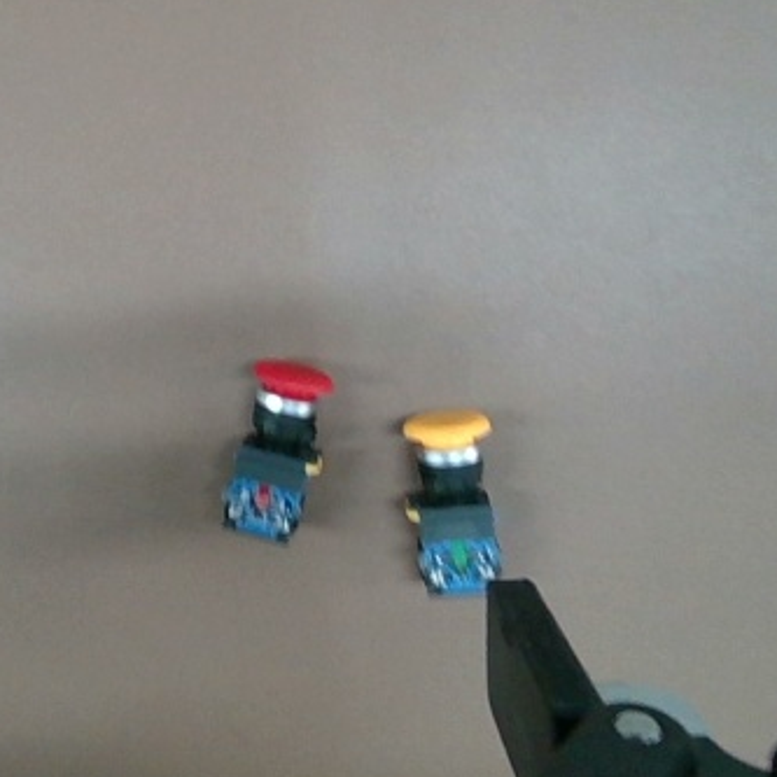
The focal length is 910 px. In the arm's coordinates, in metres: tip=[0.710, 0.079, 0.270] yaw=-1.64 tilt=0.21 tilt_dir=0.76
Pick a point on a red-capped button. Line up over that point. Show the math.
Red-capped button: pixel (292, 381)
Spot straight below the gripper: (341, 407)
Error right in the image: about -0.019 m
Error up in the image: about 0.015 m
Image right, in the arm's axes = (cos(yaw), sin(yaw)) = (cos(-1.64), sin(-1.64)) = (-0.069, -0.998)
Image up, in the arm's axes = (-sin(yaw), cos(yaw)) = (0.998, -0.069)
Move = error right * image right + error up * image up = -0.019 * (-0.069, -0.998) + 0.015 * (0.998, -0.069) = (0.016, 0.018) m
New position = tip + move = (0.710, 0.079) + (0.016, 0.018) = (0.726, 0.097) m
Length of the move = sqrt(0.016^2 + 0.018^2) = 0.024 m
Lined up already (within 0.02 m)? 0.024 >= 0.02, so no
